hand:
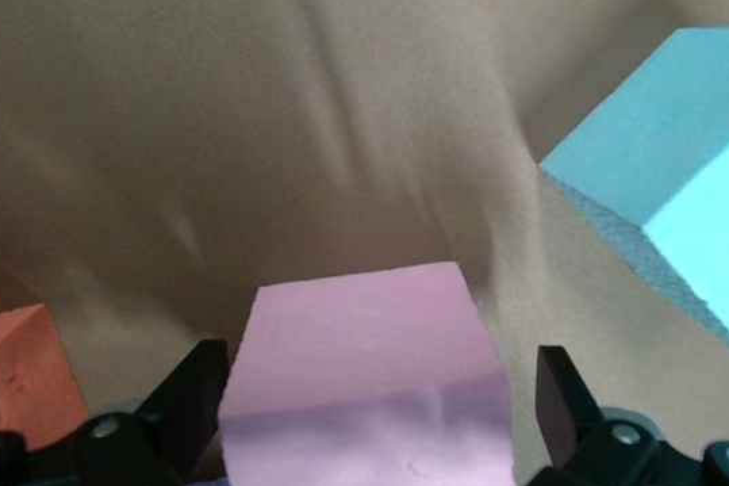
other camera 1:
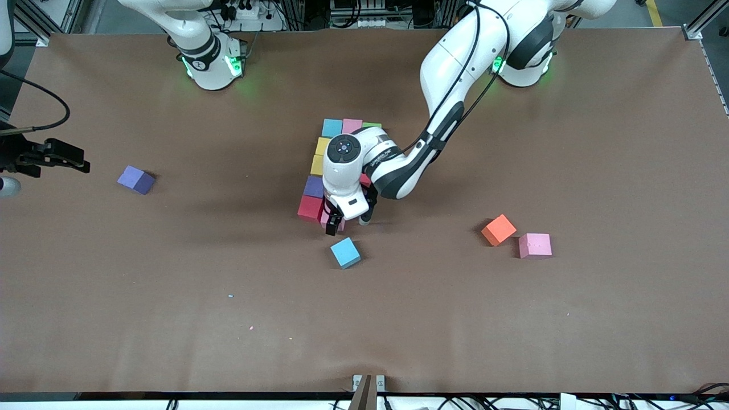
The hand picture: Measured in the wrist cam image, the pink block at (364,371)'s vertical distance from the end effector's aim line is 0.9 inches up.
